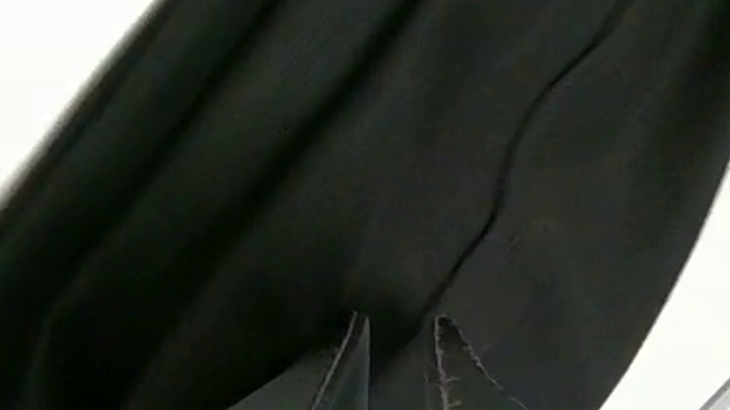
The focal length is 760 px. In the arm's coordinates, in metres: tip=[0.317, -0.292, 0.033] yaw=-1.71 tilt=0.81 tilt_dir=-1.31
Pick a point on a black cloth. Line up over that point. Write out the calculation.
Black cloth: pixel (450, 80)
Spot straight below the gripper: (370, 315)
Gap right in the image ≈ 0.022 m
Gap up in the image ≈ 0.044 m
Image right, in the arm's axes = (cos(yaw), sin(yaw)) = (cos(-1.71), sin(-1.71)) = (-0.139, -0.990)
Image up, in the arm's axes = (-sin(yaw), cos(yaw)) = (0.990, -0.139)
Move = gap right · image right + gap up · image up = 0.022 · (-0.139, -0.990) + 0.044 · (0.990, -0.139) = (0.041, -0.028) m
Goal = tip + move = (0.317, -0.292) + (0.041, -0.028) = (0.358, -0.320) m
Length of the move = √(0.041² + (-0.028)²) = 0.050 m
Already lined up (within 0.02 m)? 0.050 ≥ 0.02, so no
